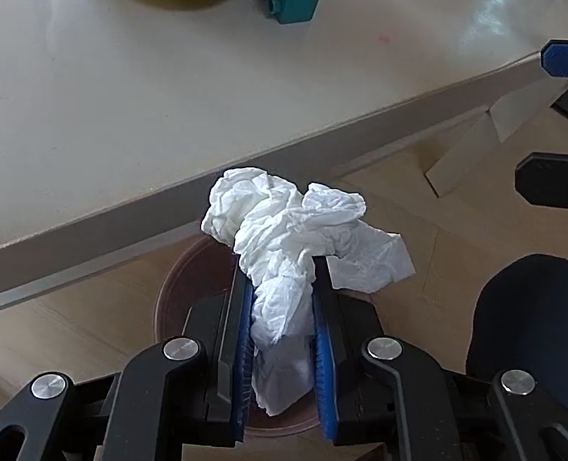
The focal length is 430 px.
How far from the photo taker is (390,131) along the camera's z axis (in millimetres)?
222

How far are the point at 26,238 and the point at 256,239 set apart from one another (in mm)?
97

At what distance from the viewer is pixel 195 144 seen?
0.173 metres

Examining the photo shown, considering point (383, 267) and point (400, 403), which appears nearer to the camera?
point (400, 403)

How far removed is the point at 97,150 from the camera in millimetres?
162

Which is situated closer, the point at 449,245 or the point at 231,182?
the point at 231,182

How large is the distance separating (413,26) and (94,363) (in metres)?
0.553

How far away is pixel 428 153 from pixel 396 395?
76.4 cm

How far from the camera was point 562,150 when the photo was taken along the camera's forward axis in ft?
2.891

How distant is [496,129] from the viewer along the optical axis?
570mm

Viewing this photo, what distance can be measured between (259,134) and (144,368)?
0.125m

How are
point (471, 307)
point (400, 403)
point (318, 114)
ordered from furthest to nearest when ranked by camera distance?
point (471, 307)
point (318, 114)
point (400, 403)

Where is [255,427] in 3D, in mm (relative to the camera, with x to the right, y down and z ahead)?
(-25, 181, 363)

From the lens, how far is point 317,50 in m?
0.206

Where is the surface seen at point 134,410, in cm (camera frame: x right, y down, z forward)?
(-2.5, 3.2, 6.7)

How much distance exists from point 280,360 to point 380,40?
0.185 meters

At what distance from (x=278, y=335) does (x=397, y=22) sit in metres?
0.207

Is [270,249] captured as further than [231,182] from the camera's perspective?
No

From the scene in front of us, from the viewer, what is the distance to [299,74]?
0.197m

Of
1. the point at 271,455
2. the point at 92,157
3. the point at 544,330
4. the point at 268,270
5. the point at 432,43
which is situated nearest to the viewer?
the point at 268,270

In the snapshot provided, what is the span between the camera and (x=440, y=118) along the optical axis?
244 millimetres

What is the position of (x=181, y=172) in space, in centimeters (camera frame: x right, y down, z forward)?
(-4.1, -2.2, 16.8)

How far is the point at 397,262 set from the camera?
13.8 centimetres
